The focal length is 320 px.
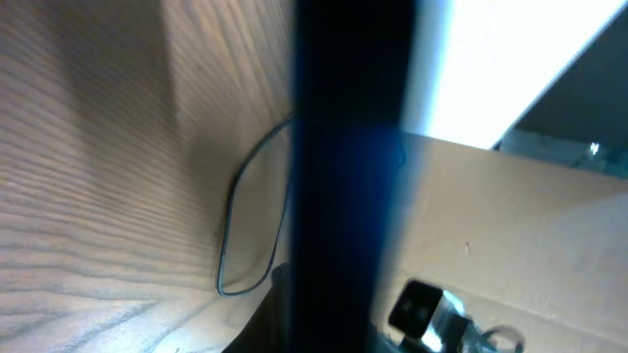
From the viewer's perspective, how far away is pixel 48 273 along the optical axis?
0.512ft

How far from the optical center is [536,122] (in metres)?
0.764

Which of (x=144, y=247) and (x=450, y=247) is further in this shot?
(x=450, y=247)

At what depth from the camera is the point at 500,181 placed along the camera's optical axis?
0.871 m

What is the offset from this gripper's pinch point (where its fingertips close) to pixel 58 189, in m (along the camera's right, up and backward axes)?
(-0.121, 0.028, -0.053)

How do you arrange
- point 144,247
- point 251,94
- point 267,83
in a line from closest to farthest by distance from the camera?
1. point 144,247
2. point 251,94
3. point 267,83

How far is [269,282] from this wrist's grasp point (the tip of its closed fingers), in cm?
43.7

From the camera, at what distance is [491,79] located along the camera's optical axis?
0.653 metres

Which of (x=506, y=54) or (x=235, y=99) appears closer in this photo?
(x=235, y=99)

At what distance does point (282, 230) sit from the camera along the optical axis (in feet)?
1.589

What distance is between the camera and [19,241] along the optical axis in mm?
139

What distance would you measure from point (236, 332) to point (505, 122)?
74.9 cm

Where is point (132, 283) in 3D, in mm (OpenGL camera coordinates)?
(-125, -73, -215)

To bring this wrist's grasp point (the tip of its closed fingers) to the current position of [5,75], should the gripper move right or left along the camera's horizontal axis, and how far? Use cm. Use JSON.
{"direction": "left", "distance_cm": 11.5}

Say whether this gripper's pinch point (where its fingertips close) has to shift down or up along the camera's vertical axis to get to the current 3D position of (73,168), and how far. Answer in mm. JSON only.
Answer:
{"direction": "up", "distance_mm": 38}

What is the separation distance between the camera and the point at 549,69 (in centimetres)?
57.6

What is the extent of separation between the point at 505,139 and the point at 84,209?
970 millimetres

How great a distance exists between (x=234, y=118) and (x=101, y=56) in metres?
0.126

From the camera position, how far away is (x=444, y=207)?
35.09 inches

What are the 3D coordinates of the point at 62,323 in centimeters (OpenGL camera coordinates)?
(-13.9, -8.0, -17.2)

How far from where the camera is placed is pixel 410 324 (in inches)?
8.91

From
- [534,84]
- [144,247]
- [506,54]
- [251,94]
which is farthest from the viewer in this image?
[534,84]

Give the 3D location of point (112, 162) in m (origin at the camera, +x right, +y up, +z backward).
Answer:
(-0.110, 0.008, -0.171)

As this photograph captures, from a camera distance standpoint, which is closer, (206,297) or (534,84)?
(206,297)

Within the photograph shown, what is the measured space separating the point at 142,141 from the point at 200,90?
56 mm

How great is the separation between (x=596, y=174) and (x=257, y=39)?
0.954 metres

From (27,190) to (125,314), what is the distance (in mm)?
119
